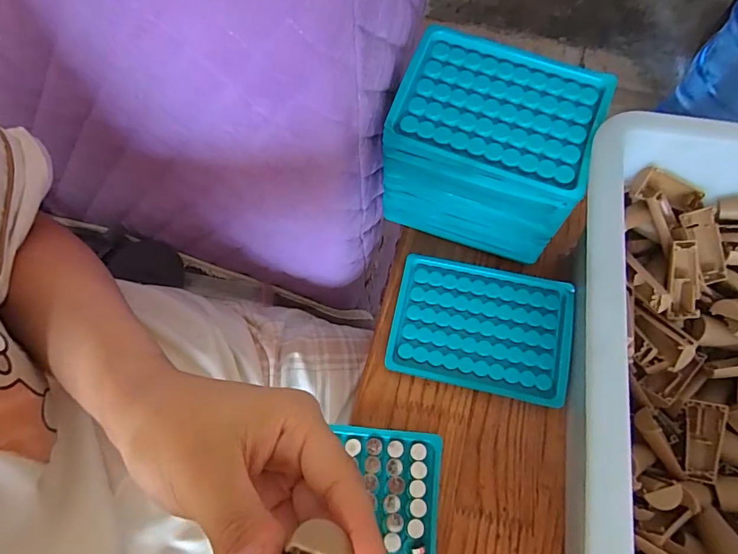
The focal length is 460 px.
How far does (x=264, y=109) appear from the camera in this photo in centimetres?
27.6

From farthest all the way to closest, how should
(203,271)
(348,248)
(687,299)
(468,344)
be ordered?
(203,271)
(348,248)
(468,344)
(687,299)

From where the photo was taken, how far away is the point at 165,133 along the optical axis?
12.62 inches

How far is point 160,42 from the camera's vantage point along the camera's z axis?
258mm

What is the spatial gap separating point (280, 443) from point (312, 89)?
187 millimetres

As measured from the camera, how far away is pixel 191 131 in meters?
0.310

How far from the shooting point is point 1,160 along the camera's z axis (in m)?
0.262

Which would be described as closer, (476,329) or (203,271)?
(476,329)

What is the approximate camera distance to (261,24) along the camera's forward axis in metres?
0.228

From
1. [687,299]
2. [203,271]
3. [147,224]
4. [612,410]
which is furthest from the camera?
[203,271]

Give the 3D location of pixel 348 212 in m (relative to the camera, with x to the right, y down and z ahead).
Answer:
(-0.016, -0.050, 0.357)

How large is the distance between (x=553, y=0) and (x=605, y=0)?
11.6 centimetres

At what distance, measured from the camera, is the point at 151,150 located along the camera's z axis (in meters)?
0.341

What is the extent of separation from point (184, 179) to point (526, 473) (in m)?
0.337

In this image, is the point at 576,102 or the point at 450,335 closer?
the point at 576,102

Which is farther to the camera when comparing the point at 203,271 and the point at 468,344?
the point at 203,271

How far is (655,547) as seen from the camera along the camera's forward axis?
0.838ft

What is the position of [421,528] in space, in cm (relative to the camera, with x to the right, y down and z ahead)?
(3.5, 16.8, 30.6)

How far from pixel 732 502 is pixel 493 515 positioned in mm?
143

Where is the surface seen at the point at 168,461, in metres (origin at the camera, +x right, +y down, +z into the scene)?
(-0.070, 0.064, 0.159)

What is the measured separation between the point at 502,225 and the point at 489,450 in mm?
164

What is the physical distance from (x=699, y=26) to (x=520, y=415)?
4.076ft

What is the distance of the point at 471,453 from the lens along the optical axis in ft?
1.086
